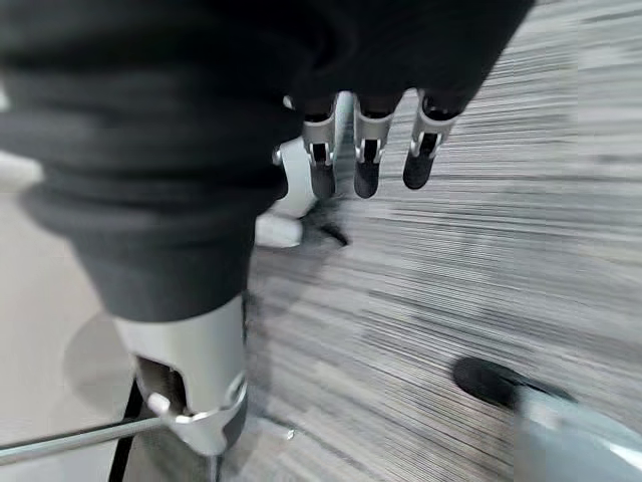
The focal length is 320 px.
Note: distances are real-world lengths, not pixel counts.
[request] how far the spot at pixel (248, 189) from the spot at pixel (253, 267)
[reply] The distance from the spot at pixel (248, 189) to the spot at pixel (253, 267) is 79.9 centimeters.
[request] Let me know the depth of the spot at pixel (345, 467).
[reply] The camera sees the spot at pixel (345, 467) at a depth of 61.8 centimeters.
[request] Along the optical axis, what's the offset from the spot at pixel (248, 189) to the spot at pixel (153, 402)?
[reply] The depth of the spot at pixel (153, 402) exceeds that of the spot at pixel (248, 189) by 5.2 centimeters.
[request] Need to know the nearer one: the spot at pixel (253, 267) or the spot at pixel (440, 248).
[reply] Looking at the spot at pixel (253, 267) and the spot at pixel (440, 248), what sits nearer the lens is the spot at pixel (440, 248).
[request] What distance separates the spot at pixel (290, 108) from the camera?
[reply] Measured from the camera, the spot at pixel (290, 108) is 6.5 centimeters away.
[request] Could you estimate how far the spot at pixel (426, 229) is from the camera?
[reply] In this image, the depth of the spot at pixel (426, 229) is roughly 61.1 centimeters.
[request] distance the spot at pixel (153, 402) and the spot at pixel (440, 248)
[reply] The real-world distance between the spot at pixel (153, 402) and the spot at pixel (440, 248) is approximately 56.9 centimeters.
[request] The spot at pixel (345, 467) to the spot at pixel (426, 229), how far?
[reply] The vector from the spot at pixel (345, 467) to the spot at pixel (426, 229) has a length of 48.9 centimeters.
